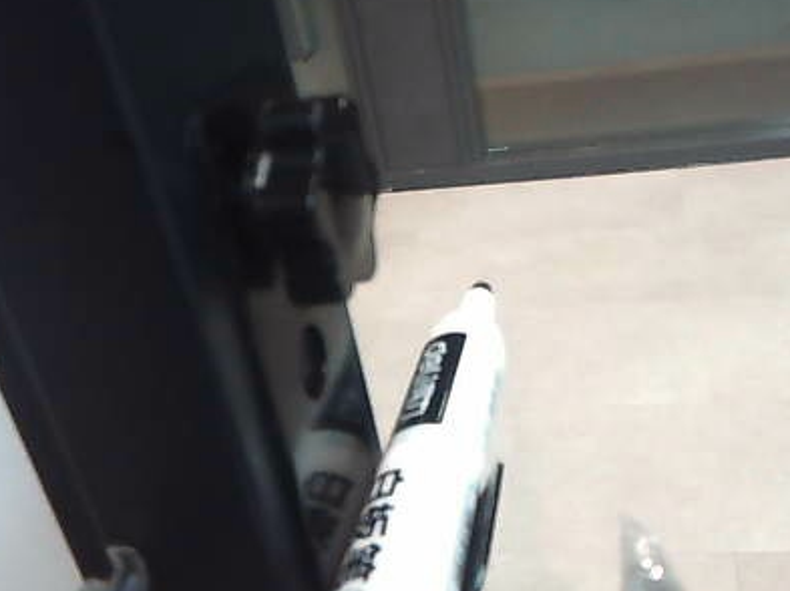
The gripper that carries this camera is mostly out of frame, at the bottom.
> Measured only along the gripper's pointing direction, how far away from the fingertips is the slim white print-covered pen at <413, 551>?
Approximately 1.0 centimetres.
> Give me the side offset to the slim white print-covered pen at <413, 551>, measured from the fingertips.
I'd say 0.2 centimetres right.
